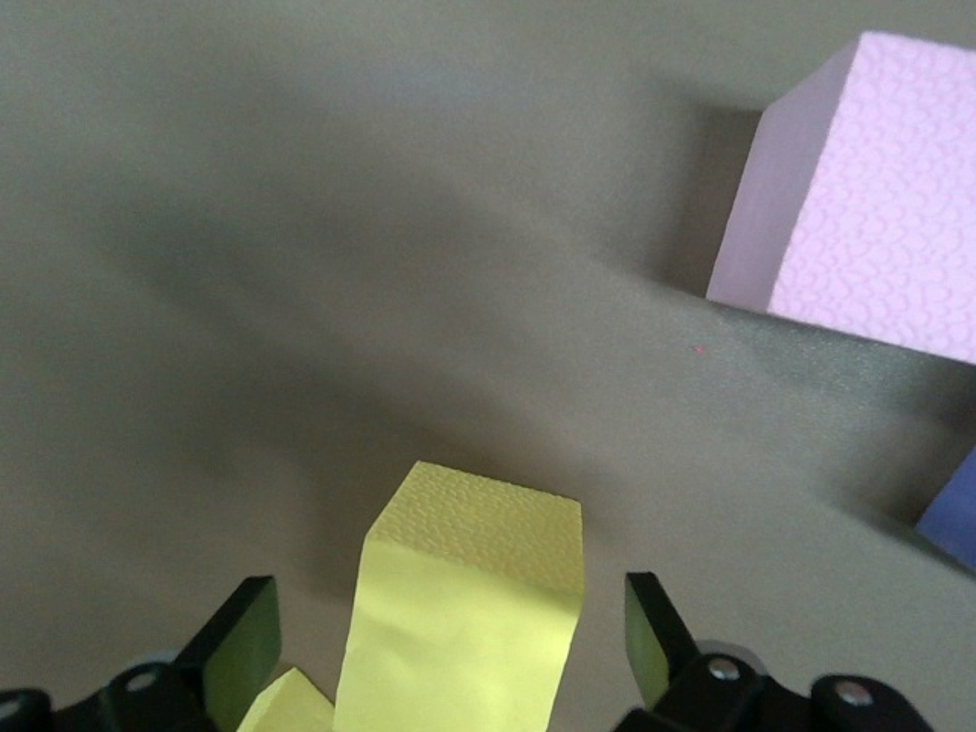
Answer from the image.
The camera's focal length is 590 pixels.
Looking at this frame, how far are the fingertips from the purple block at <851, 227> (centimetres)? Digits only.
13.2
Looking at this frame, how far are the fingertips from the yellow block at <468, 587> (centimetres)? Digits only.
1.2
